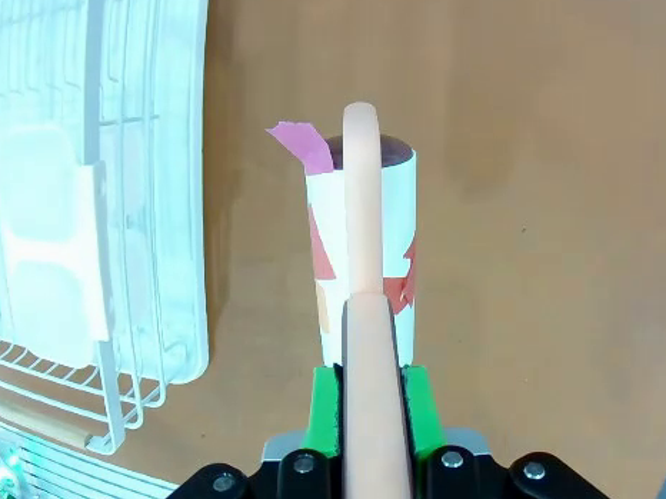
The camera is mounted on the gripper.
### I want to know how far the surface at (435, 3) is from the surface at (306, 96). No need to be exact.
about 5 inches

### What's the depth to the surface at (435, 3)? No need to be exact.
about 13 inches

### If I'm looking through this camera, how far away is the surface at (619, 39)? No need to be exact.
about 12 inches

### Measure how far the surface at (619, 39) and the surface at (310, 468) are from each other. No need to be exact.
about 14 inches

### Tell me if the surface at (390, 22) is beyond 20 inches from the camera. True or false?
false

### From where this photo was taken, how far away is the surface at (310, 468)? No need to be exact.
about 4 inches

